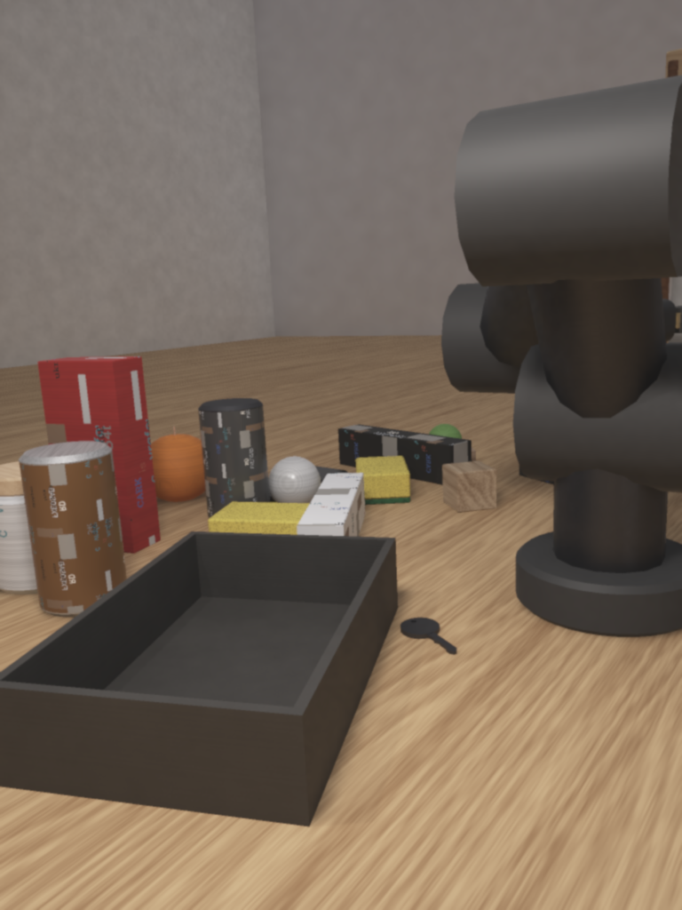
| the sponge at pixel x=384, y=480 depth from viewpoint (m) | 0.807 |
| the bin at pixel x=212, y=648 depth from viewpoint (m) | 0.492 |
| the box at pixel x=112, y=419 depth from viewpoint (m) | 0.669 |
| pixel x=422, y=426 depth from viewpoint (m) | 1.263 |
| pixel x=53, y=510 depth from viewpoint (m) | 0.538 |
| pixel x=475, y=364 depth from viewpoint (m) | 0.633 |
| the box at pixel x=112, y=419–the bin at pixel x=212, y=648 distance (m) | 0.266 |
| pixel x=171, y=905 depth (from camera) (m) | 0.288 |
